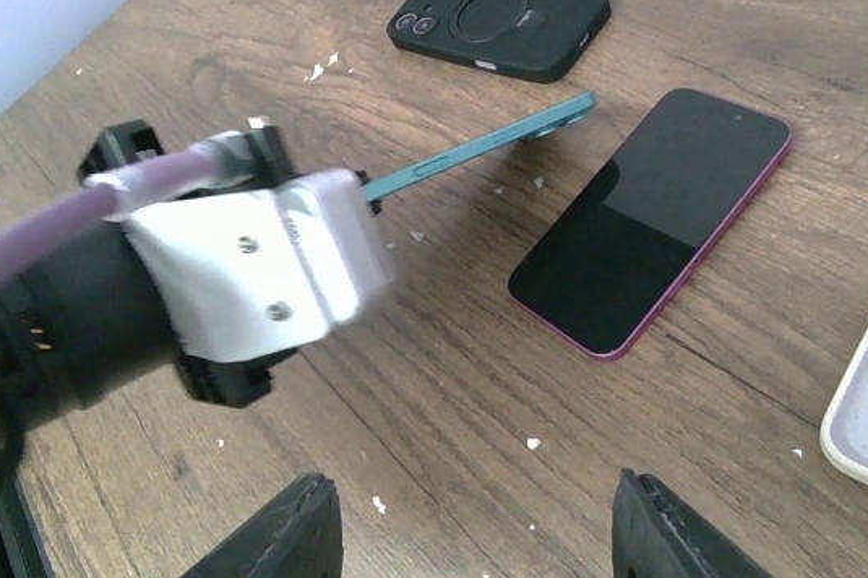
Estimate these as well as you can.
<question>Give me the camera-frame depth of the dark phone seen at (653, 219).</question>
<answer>The camera is 30.3 cm from the dark phone seen at (653, 219).</answer>
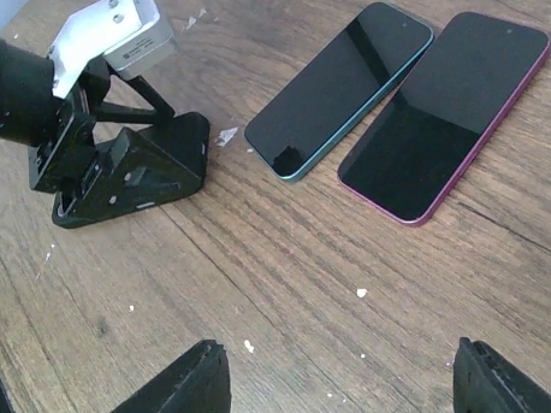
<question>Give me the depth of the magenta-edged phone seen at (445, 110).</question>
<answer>The camera is 29.1 cm from the magenta-edged phone seen at (445, 110).</answer>
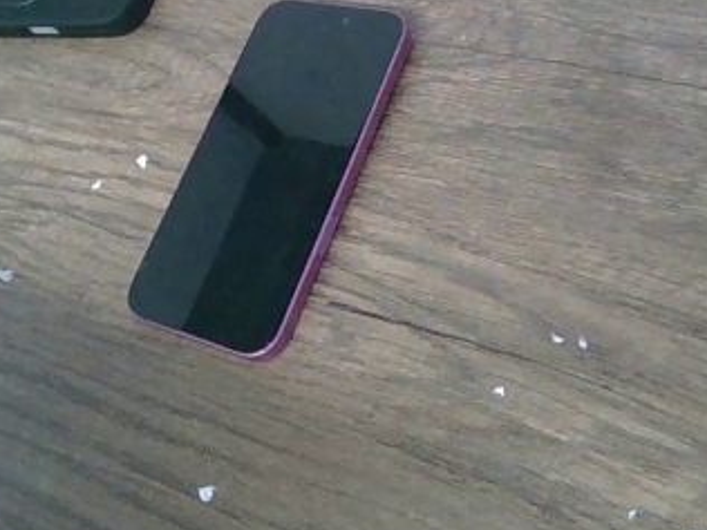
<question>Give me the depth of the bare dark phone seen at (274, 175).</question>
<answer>The camera is 33.5 cm from the bare dark phone seen at (274, 175).</answer>
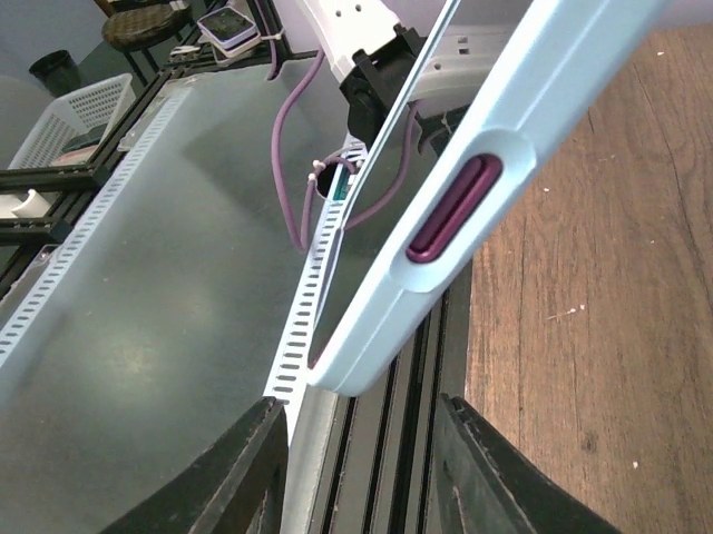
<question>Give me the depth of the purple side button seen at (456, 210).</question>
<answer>The camera is 5.9 cm from the purple side button seen at (456, 210).</answer>
